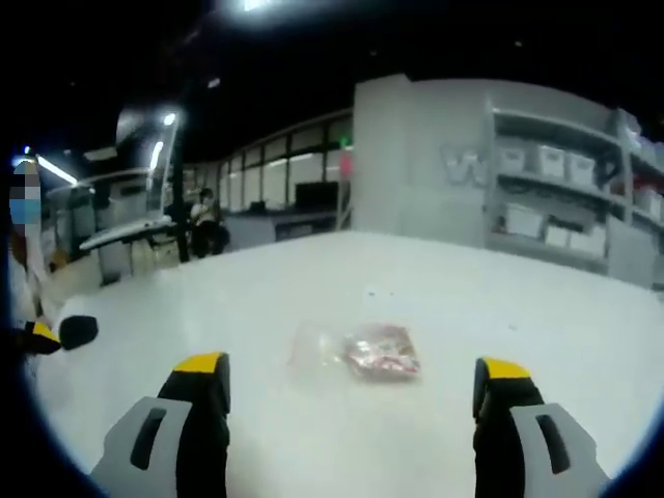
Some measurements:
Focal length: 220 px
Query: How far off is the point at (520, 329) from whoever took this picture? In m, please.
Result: 0.238m
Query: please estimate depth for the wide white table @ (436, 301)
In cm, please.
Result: 34.7cm
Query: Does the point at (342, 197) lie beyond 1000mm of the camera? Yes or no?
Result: yes
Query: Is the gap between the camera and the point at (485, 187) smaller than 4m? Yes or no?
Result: yes
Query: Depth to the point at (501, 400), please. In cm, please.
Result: 5.6cm
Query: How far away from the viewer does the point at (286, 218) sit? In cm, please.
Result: 232.2cm
